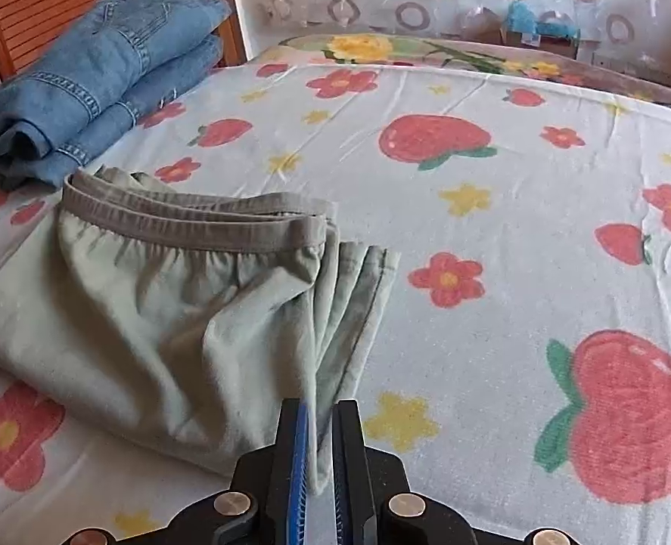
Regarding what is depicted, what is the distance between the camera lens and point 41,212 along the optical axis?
12.18 inches

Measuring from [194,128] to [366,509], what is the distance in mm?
357

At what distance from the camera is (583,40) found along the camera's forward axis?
5.040 feet

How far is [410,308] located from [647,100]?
3.966 feet

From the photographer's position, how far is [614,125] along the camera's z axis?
0.31m

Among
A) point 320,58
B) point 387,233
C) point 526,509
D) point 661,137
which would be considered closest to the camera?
point 526,509

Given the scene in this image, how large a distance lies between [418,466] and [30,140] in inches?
13.53

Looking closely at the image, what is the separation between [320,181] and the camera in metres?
0.28

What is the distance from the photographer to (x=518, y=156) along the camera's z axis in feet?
0.92

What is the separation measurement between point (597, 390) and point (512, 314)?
4.9cm

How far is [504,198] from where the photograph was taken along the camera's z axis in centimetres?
24.9

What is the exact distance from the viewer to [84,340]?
19.5 cm

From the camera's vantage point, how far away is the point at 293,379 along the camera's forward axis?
0.560 ft

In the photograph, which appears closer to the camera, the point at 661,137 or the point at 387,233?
the point at 387,233

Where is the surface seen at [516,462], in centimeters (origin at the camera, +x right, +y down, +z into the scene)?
(6.2, 6.4, 14.5)

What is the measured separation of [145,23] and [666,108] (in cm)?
47.7

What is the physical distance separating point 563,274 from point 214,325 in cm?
15.7

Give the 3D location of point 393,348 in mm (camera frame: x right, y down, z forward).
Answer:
(23, 30, 186)

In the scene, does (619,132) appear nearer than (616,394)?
No

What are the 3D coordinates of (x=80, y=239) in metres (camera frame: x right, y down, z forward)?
(-0.136, -0.019, 0.228)

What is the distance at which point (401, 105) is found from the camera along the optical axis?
0.35 metres

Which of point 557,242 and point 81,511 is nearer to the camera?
point 81,511

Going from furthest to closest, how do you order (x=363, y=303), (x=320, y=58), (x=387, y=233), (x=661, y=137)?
(x=320, y=58) → (x=661, y=137) → (x=387, y=233) → (x=363, y=303)
